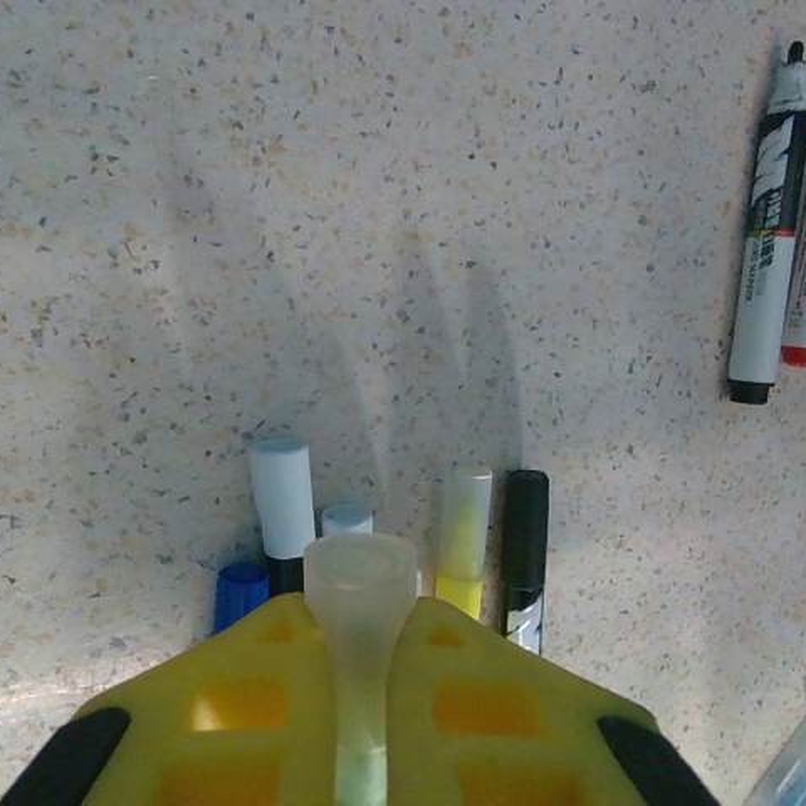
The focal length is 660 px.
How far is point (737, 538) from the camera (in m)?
0.284
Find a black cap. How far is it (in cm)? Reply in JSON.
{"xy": [748, 393], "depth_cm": 25.2}
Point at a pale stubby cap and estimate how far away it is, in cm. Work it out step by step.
Location: (281, 487)
Edges: (277, 438), (288, 557)
Size in the image = √((288 - 277)² + (557 - 438)²) = 120 px
Physical size ≈ 3.3 cm
Distance from the camera = focal length · physical size / size in the image = 660 · 3.3 / 120 = 18.1 cm
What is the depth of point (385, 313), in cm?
19.6
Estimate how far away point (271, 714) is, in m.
0.071
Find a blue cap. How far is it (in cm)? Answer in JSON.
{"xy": [240, 580], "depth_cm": 17.9}
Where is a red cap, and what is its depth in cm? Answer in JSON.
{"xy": [796, 356], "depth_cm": 26.8}
